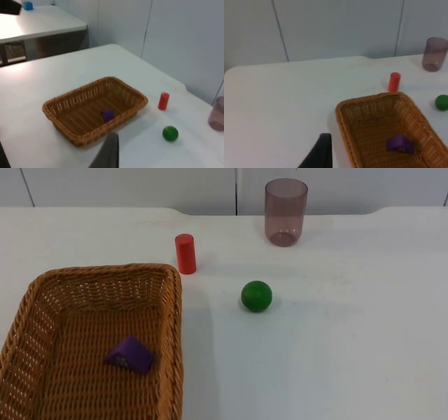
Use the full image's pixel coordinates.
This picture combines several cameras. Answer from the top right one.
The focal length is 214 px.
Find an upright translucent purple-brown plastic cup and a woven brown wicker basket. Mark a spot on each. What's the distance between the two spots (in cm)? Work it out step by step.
Upright translucent purple-brown plastic cup: pixel (435, 54), depth ≈ 68.5 cm
Woven brown wicker basket: pixel (371, 100), depth ≈ 56.4 cm
Offset across the image ≈ 26.0 cm
Depth offset = 68.5 - 56.4 = 12.1 cm
Distance = √(offset across the image² + depth offset²) = √(26.0² + 12.1²) = 28.7 cm
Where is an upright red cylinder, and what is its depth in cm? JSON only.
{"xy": [394, 81], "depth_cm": 63.8}
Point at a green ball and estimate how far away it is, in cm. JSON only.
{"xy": [441, 102], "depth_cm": 58.8}
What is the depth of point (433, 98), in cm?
64.3
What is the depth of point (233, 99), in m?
0.67
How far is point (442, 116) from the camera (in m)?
0.59
